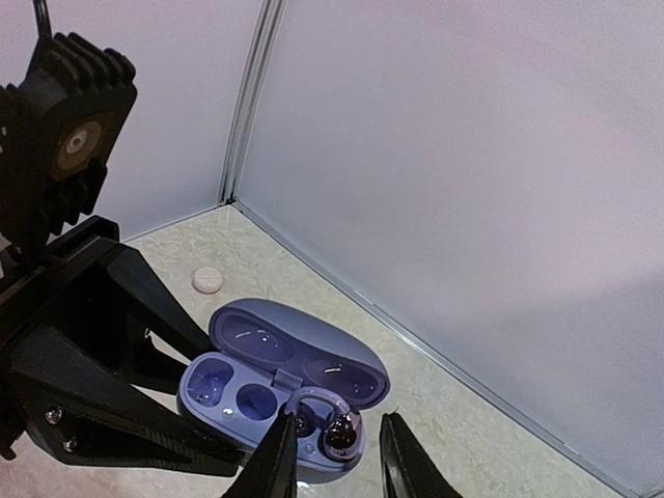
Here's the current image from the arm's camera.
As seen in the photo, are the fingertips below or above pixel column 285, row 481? above
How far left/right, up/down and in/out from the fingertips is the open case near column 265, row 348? 23 millimetres left, 12 millimetres up, 23 millimetres forward
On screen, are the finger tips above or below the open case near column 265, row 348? below
